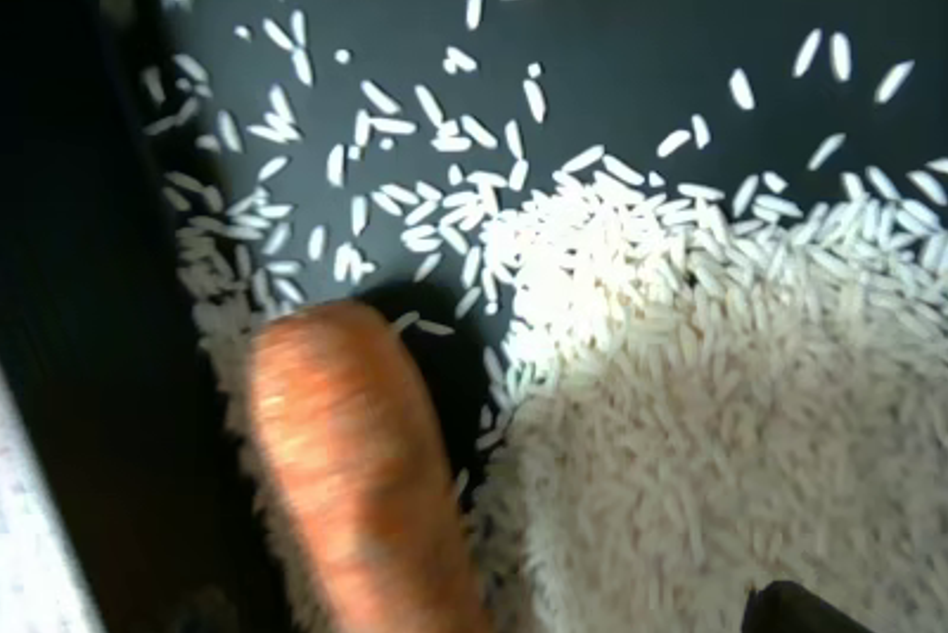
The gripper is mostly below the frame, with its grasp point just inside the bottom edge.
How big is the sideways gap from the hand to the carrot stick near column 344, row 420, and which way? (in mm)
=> 20 left
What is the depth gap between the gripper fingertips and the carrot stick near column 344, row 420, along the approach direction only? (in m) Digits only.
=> 0.026
